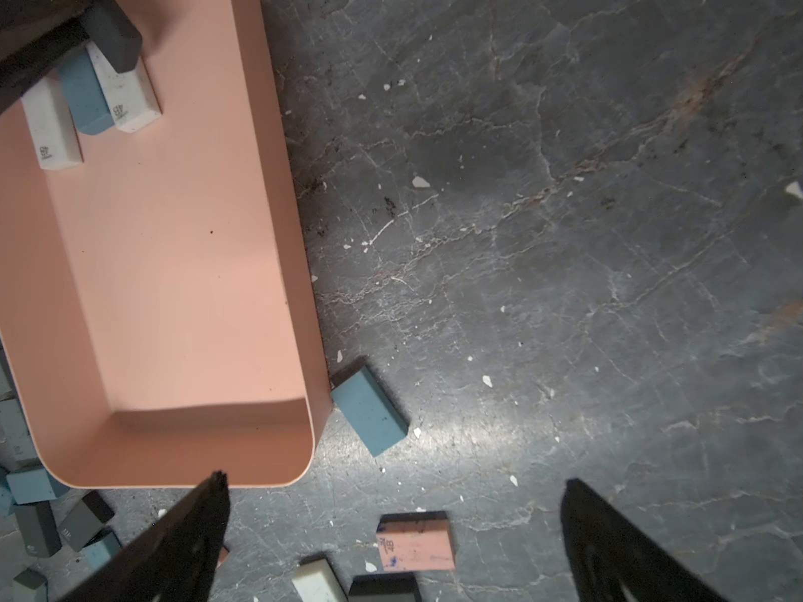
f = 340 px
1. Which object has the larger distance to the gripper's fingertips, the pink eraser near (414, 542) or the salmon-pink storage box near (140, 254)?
the salmon-pink storage box
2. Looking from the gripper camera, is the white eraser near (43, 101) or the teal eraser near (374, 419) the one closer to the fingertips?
the teal eraser
